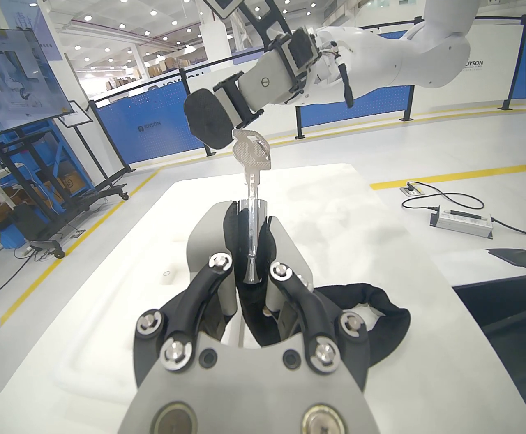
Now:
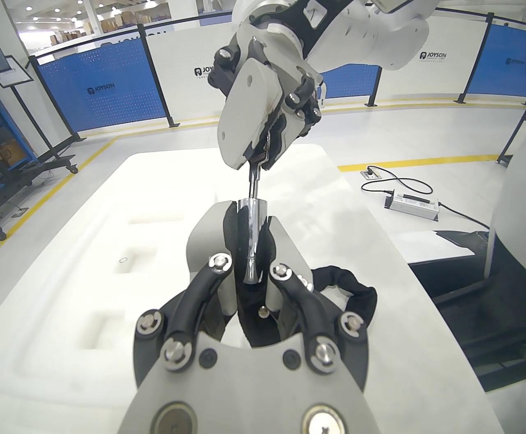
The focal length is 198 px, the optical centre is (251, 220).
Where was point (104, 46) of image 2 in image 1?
[151, 89]
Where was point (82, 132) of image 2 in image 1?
[133, 164]
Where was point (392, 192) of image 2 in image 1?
[437, 208]
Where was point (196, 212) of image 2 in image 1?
hidden
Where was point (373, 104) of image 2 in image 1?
[409, 118]
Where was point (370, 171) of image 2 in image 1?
[410, 187]
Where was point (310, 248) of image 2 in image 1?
[341, 267]
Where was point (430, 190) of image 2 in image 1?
[481, 205]
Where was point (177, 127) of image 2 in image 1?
[214, 156]
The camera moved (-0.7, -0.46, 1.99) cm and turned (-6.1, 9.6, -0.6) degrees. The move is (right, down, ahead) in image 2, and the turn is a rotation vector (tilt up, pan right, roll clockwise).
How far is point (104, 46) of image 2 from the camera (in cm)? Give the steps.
Match in image 1: (151, 89)
Lens distortion: too large to triangulate
Estimated depth ~ 216.4 cm
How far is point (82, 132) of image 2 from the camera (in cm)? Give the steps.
Match in image 1: (133, 164)
Lens distortion: too large to triangulate
Estimated depth ~ 283.9 cm
